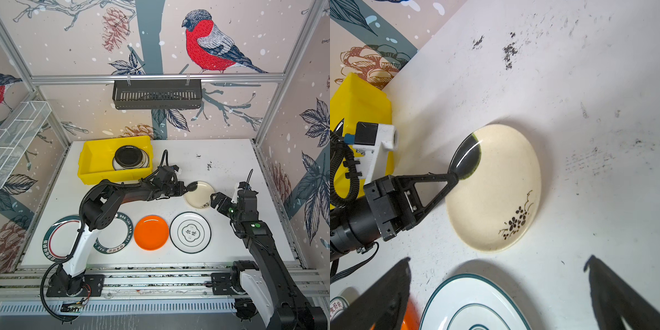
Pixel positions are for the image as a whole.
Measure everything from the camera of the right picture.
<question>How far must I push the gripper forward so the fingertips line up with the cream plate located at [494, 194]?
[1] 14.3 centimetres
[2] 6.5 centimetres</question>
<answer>1</answer>
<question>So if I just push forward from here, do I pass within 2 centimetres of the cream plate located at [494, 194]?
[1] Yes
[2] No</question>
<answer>2</answer>
